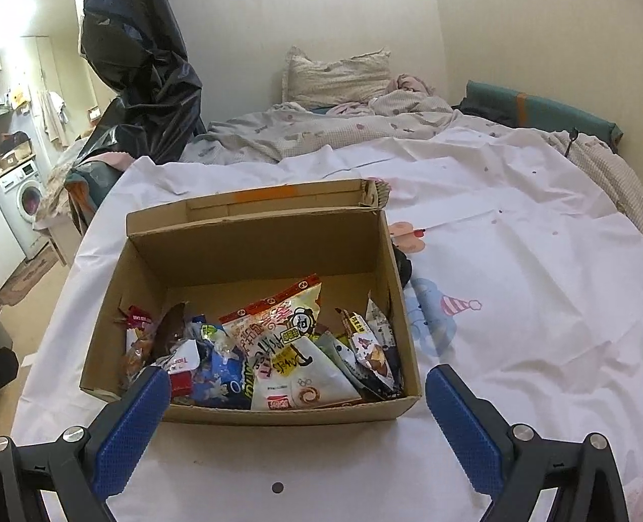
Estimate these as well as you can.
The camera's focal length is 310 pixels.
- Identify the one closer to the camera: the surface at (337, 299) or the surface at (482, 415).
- the surface at (482, 415)
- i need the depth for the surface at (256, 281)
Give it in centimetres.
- approx. 37.3 centimetres
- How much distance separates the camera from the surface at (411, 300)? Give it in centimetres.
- approx. 38.0 centimetres
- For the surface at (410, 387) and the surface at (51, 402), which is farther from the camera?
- the surface at (51, 402)
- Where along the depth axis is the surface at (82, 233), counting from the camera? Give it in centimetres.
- approx. 56.7 centimetres
